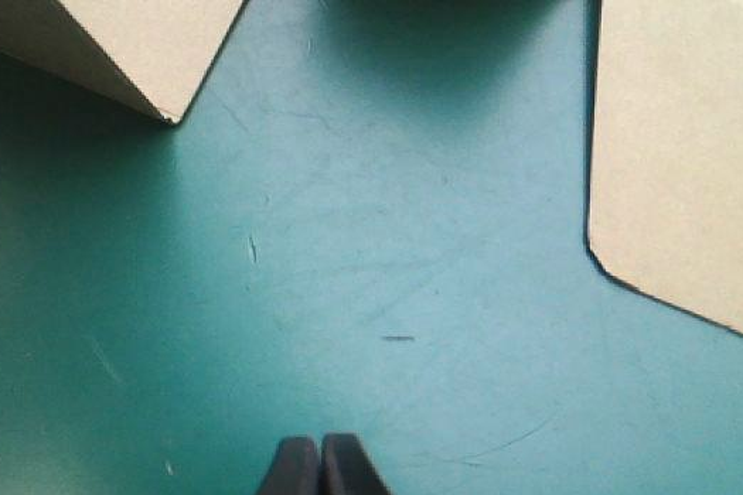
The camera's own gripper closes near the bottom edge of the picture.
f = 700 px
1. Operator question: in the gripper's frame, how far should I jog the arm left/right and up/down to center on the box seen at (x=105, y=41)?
Go 5.0cm to the left and 7.1cm up.
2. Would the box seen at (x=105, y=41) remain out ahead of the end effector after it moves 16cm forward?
no
